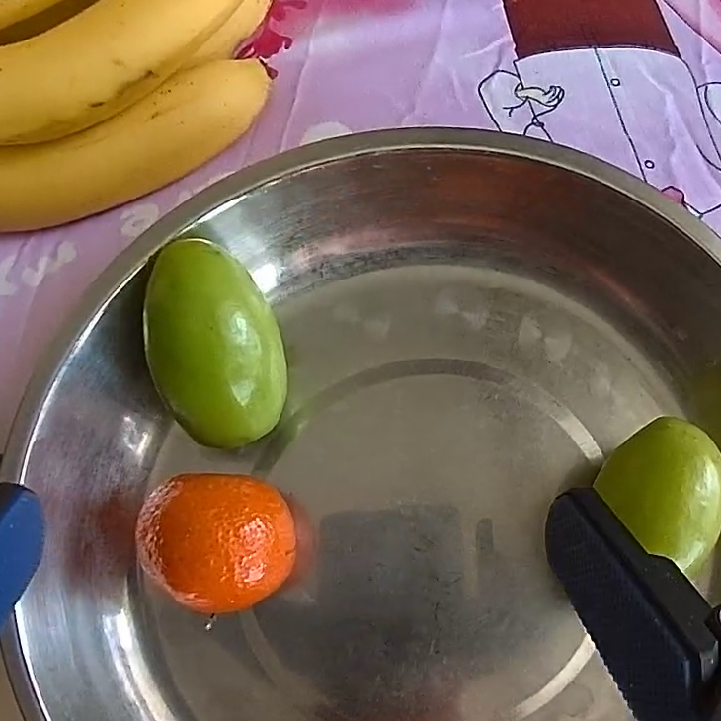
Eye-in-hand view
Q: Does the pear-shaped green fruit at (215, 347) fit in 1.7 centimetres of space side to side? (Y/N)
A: N
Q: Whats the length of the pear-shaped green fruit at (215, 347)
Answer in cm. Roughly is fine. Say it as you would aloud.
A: six centimetres
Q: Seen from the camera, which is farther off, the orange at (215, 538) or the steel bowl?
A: the steel bowl
